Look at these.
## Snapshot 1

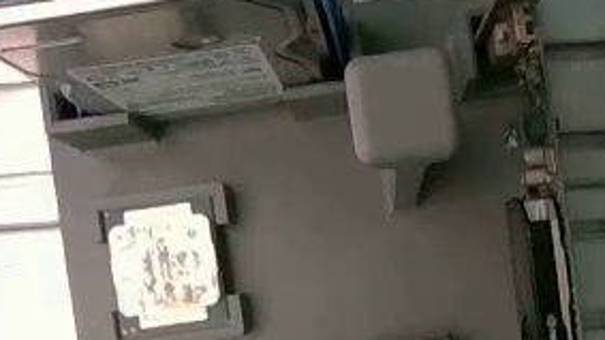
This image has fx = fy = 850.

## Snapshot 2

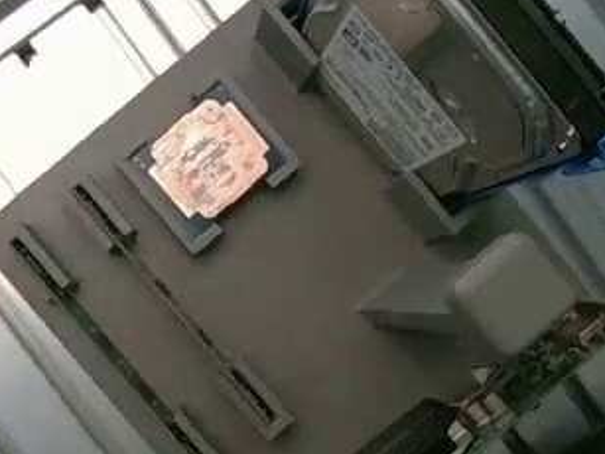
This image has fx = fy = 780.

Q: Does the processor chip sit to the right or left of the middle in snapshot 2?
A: left
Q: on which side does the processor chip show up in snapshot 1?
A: left
